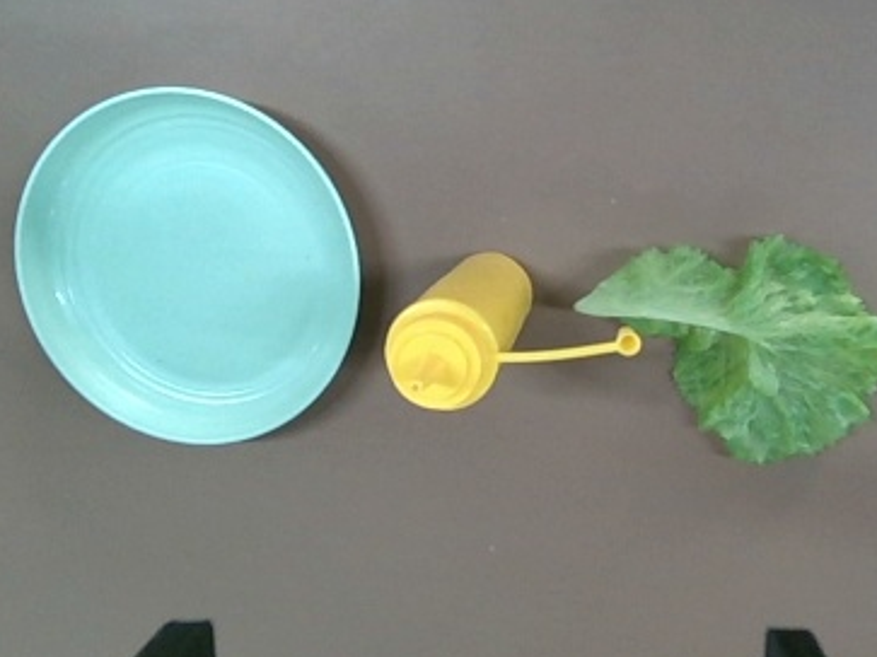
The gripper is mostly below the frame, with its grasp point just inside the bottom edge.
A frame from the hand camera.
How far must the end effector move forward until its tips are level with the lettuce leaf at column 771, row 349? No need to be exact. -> The approach-axis offset between the TCP and the lettuce leaf at column 771, row 349 is 13 inches.
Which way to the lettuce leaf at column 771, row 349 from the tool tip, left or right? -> The side of the gripper that the lettuce leaf at column 771, row 349 is on is the right.
